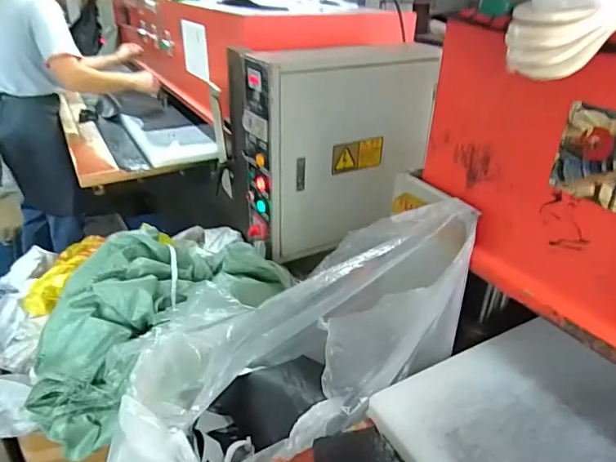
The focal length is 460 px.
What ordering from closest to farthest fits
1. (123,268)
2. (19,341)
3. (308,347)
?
(308,347), (123,268), (19,341)

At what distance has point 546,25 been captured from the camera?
0.407m

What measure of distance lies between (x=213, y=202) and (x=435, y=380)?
135.9cm

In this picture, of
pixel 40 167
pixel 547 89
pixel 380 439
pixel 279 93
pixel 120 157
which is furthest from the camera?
pixel 40 167

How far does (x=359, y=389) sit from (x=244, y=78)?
2.365ft

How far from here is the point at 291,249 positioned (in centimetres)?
116.2

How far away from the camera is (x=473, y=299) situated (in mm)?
800

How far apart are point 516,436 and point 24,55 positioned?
5.671 ft

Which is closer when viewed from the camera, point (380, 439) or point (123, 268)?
point (380, 439)

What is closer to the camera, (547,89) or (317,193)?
(547,89)

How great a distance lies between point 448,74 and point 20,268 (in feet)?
4.061

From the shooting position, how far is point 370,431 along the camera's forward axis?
1.958 ft

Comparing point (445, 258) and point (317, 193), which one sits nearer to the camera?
point (445, 258)

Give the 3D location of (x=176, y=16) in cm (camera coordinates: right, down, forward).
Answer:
(-45.3, -73.6, 156.3)

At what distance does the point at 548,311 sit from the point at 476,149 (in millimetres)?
237

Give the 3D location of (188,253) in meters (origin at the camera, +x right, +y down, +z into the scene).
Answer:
(-0.321, 0.060, 1.222)

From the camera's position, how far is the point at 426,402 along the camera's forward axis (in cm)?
60.2

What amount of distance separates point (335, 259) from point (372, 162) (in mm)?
505

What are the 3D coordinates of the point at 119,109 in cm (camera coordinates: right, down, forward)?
(-76.7, -49.4, 185.5)

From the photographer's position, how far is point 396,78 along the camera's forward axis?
3.591 ft

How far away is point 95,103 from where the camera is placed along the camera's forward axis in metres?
1.929

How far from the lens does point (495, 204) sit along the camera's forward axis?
639mm

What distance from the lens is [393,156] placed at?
1.176 m
